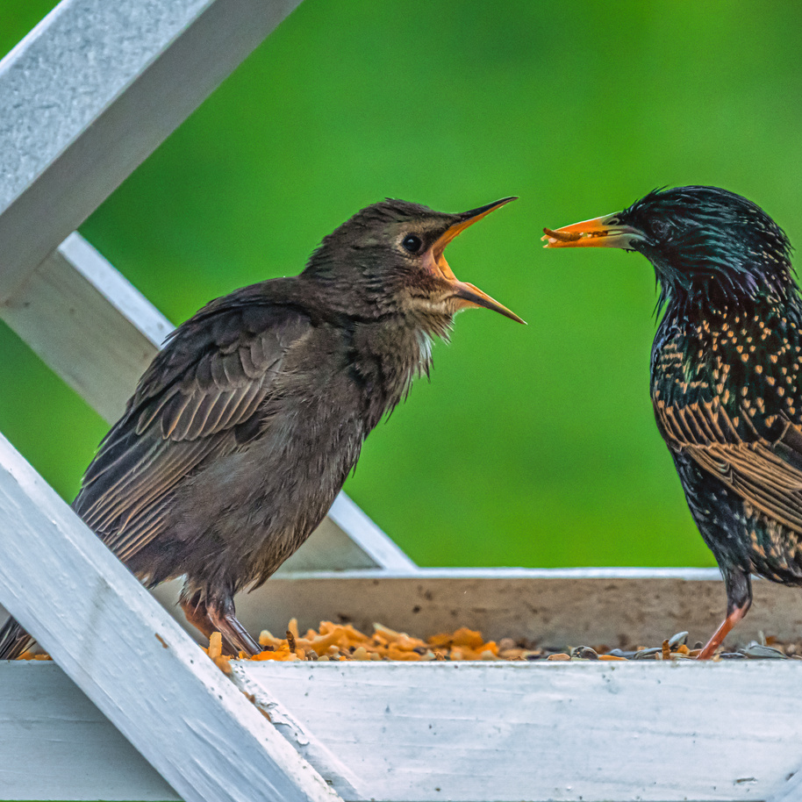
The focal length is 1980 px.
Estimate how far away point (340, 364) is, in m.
0.59
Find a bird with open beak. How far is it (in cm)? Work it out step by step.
Pixel: (269, 411)
Edges: (18, 655), (504, 198)
Apparent span = √((504 - 18)² + (655 - 198)²) = 667 px
True span ≈ 19.5 cm
Distance = focal length × true span / apparent span = 1980 × 19.5 / 667 = 57.9 cm
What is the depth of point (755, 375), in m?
0.54
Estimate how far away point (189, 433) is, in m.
0.57
